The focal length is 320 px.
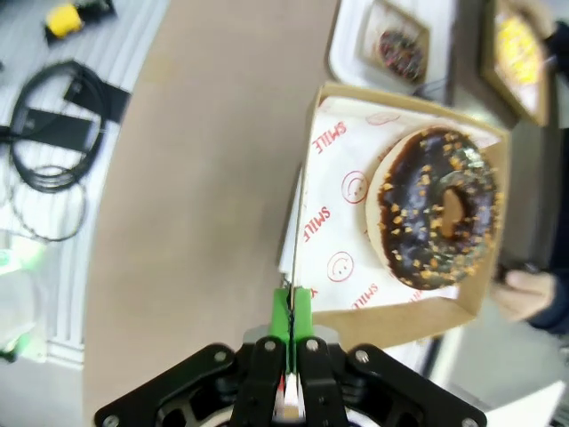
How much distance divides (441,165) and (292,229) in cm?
29.4

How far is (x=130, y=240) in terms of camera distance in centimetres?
38.9

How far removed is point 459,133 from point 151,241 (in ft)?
1.222

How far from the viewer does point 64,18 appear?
403mm

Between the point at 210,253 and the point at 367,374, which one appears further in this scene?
the point at 210,253

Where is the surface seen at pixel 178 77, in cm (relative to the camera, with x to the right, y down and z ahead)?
(-14.5, -19.5, 39.2)

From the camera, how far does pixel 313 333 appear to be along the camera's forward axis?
0.378ft

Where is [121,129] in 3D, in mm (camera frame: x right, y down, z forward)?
(-215, -121, 374)

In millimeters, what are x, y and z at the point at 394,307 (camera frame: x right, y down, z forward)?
(70, 55, 193)

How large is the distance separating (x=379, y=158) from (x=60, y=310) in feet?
1.968

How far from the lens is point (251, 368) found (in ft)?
0.294

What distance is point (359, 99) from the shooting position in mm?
148

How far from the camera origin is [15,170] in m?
0.431

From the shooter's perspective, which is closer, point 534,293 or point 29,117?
point 534,293

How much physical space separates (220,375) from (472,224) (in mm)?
152

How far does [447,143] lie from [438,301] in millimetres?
116

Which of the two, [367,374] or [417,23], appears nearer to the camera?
[367,374]

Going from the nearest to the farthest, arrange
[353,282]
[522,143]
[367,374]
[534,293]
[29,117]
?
[367,374] < [353,282] < [534,293] < [522,143] < [29,117]

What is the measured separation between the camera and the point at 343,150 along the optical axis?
16.3cm

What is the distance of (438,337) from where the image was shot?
1.022ft

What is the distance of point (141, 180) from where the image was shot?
15.32 inches

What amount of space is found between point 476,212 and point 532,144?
345mm

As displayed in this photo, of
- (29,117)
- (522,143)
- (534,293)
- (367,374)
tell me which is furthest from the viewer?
(29,117)
